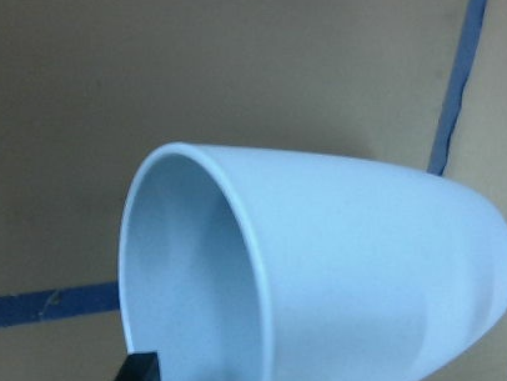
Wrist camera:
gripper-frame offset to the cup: left by 1.0 cm, up by 3.4 cm and back by 3.6 cm
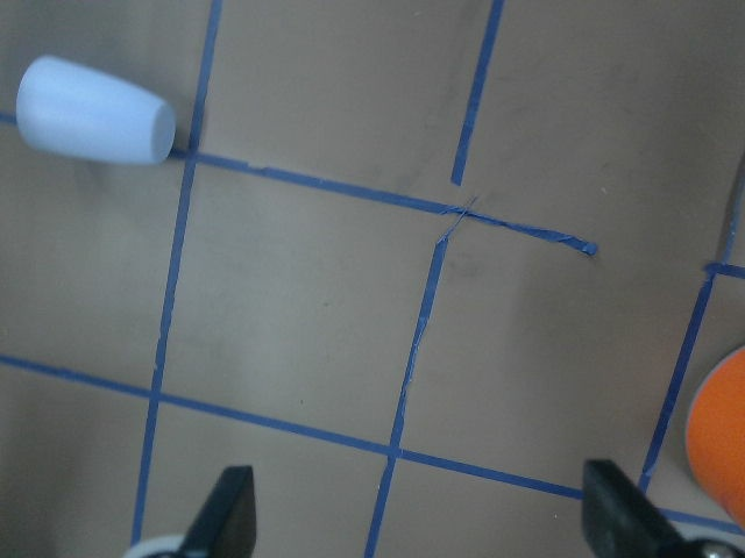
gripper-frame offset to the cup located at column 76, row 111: left by 26.0 cm, up by 16.7 cm and forward by 29.9 cm
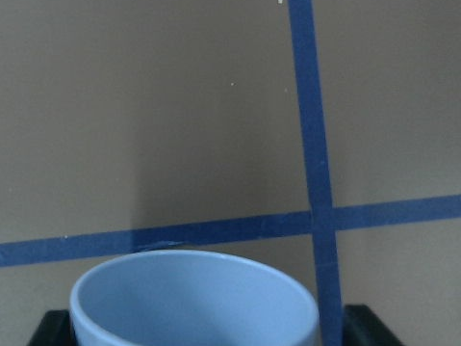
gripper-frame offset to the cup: left by 1.3 cm, down by 0.4 cm and forward by 0.8 cm
